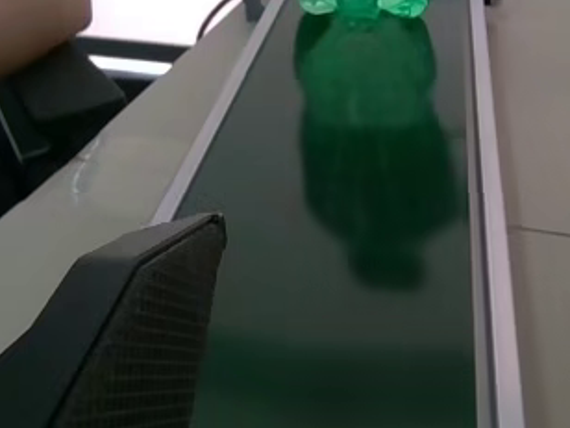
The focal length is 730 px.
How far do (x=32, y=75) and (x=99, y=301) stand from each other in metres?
0.54

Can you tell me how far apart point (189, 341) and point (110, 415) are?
0.02 meters

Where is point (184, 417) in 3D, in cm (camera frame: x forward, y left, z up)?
(8.8, 1.1, -2.3)

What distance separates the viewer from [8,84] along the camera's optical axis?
22.43 inches

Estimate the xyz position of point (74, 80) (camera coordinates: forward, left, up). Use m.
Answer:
(0.571, 0.155, 0.101)

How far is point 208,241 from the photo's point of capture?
10.0 centimetres

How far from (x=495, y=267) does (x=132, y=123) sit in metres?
0.26

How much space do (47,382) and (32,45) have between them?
0.55 metres

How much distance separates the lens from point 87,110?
0.54m

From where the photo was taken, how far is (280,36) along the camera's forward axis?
33.3cm

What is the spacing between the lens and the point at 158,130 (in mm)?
385

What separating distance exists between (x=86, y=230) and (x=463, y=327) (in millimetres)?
199

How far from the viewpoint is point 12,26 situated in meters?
0.56

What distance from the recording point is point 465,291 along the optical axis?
0.18 m

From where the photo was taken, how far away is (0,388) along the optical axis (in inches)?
2.62

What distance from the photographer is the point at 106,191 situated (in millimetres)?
348

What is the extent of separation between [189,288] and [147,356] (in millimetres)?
16

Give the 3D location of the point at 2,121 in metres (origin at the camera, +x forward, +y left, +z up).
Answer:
(0.605, 0.217, 0.073)
